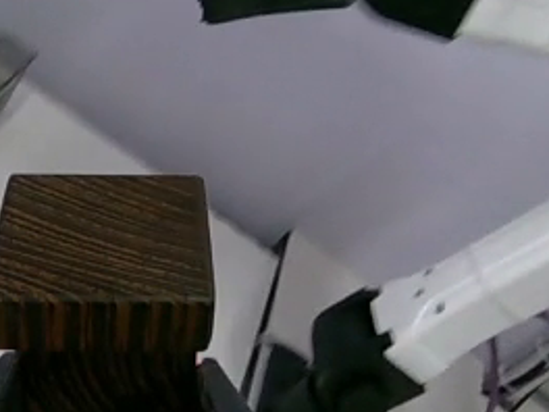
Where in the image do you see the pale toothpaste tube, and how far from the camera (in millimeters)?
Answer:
no pale toothpaste tube in this image
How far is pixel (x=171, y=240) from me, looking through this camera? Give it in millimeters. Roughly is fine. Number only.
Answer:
111
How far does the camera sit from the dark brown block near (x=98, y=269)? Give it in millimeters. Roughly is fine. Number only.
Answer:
105
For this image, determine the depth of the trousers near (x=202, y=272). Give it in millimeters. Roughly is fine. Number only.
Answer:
no trousers in view
